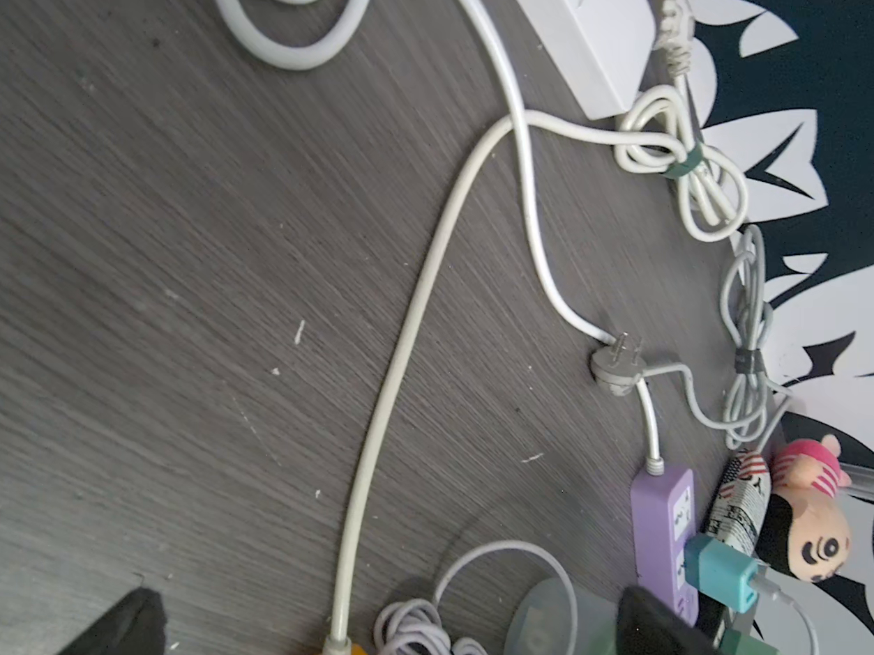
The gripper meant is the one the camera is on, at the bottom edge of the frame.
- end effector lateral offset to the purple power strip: 23 cm right.
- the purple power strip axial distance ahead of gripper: 23 cm.
